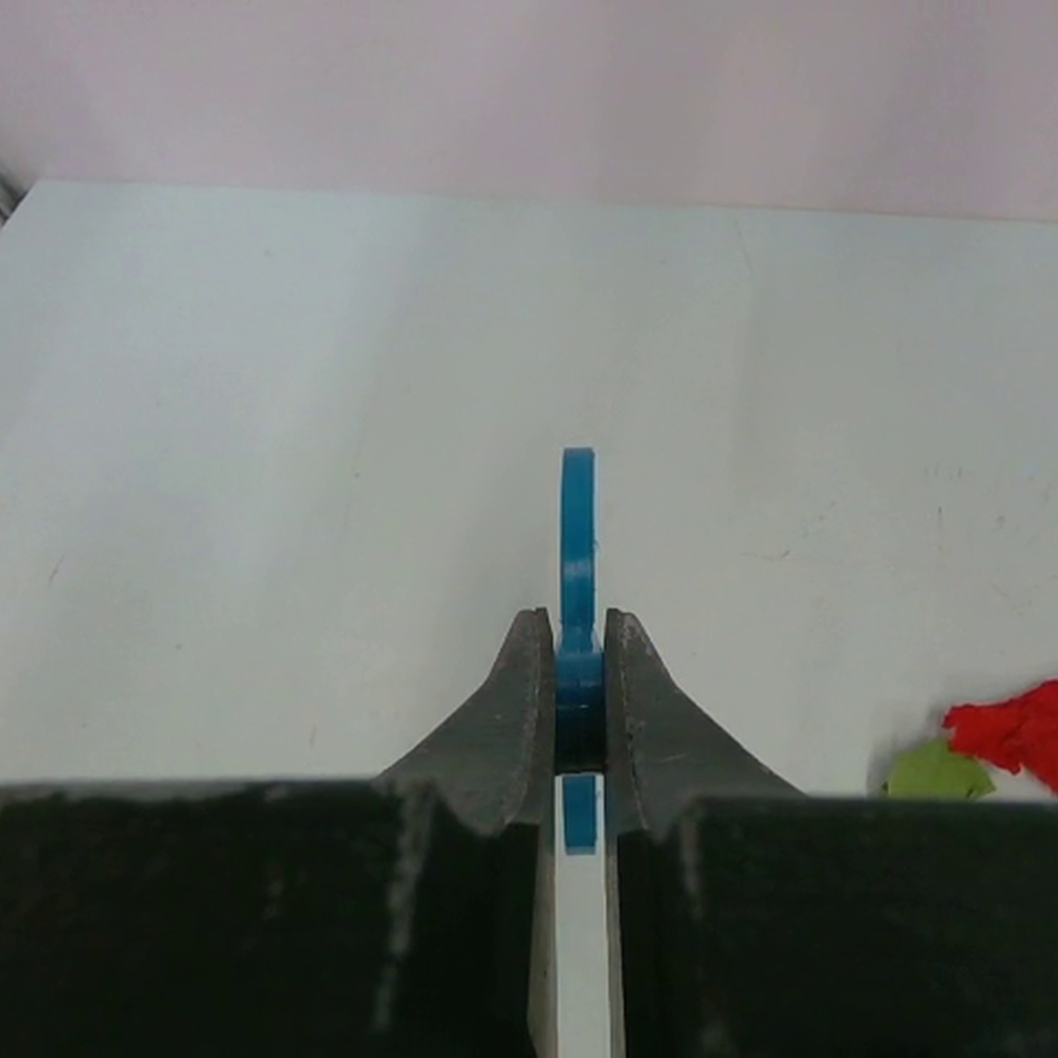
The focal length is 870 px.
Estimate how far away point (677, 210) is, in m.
0.683
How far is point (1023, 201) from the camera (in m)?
0.624
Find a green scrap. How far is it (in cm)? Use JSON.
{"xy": [937, 772], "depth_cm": 43.4}
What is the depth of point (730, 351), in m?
0.606
